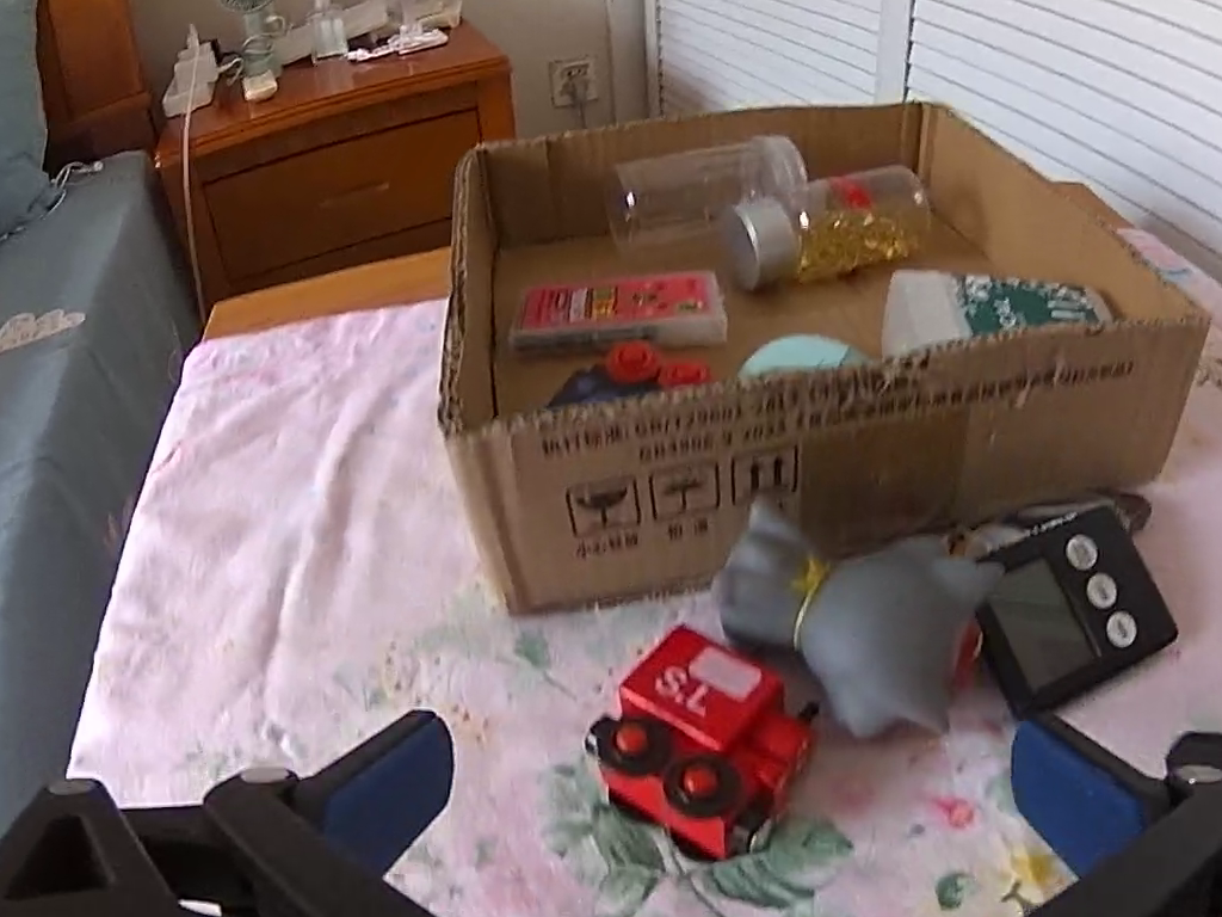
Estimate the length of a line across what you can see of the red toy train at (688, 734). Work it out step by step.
Physical span ≈ 5.1 cm
Edges: (620, 691), (786, 795)
Span in pixels = √((786 - 620)² + (795 - 691)²) = 196 px
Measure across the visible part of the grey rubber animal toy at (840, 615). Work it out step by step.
Physical span ≈ 7.0 cm
Edges: (723, 569), (964, 664)
Span in pixels = √((964 - 723)² + (664 - 569)²) = 259 px
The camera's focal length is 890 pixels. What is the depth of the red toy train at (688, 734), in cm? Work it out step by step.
Depth = focal length · physical span / span in pixels = 890 · 5.1 / 196 = 23.2 cm
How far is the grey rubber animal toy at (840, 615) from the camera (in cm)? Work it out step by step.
Depth = focal length · physical span / span in pixels = 890 · 7.0 / 259 = 24.1 cm
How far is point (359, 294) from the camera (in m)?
0.44
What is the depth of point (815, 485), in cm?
27.0
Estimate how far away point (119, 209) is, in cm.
80.2
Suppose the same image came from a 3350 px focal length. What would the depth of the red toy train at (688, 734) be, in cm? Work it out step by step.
Depth = focal length · physical span / span in pixels = 3350 · 5.1 / 196 = 87.2 cm
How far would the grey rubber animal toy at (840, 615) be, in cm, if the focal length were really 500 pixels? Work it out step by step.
Depth = focal length · physical span / span in pixels = 500 · 7.0 / 259 = 13.5 cm
